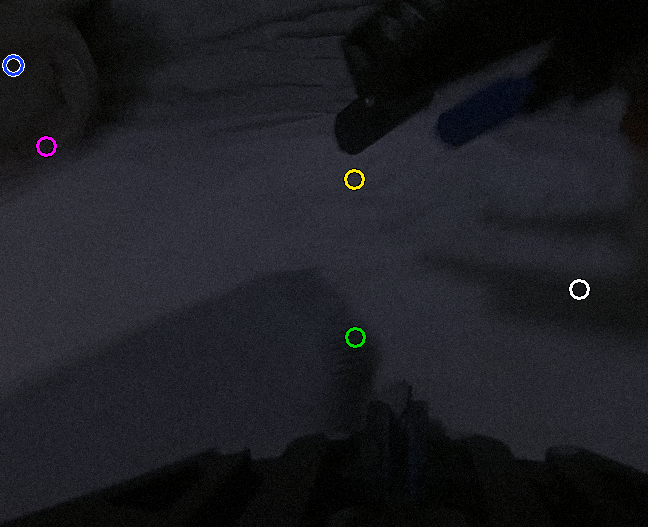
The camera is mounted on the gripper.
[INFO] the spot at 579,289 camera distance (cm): 19
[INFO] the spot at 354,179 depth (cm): 32
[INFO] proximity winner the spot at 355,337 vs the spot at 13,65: spot at 355,337
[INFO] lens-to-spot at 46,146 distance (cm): 62
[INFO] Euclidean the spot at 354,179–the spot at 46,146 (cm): 53
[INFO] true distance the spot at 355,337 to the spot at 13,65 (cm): 69
